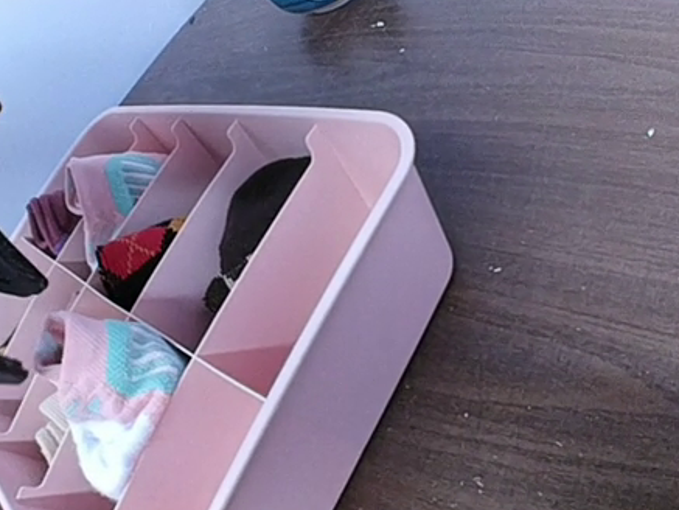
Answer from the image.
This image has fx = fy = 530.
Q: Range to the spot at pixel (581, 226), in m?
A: 0.231
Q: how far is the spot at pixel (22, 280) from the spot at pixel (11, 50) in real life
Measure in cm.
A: 49.7
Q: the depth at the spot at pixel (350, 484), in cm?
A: 22.0
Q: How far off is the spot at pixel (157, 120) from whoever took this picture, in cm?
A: 32.7
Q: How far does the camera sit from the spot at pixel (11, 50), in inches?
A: 20.9
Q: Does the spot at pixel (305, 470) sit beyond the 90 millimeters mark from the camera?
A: yes
